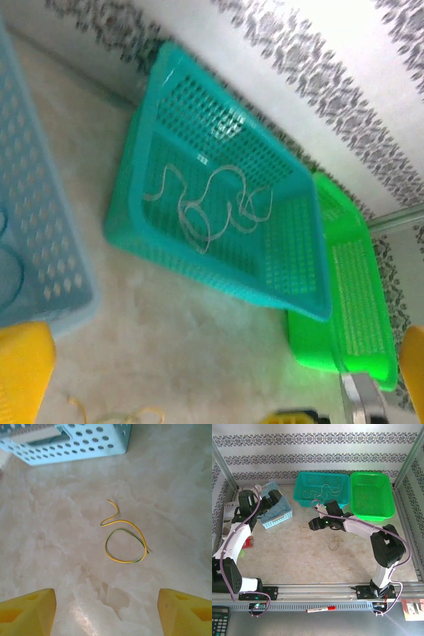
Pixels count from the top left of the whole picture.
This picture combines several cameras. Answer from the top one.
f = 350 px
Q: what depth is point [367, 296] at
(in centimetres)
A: 70.9
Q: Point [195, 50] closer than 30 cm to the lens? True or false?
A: False.
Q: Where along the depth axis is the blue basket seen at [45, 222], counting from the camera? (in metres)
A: 0.278
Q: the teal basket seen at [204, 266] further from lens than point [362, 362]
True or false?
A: False.
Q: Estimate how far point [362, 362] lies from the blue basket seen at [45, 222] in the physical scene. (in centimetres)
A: 63.4
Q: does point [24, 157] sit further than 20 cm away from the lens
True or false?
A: True.
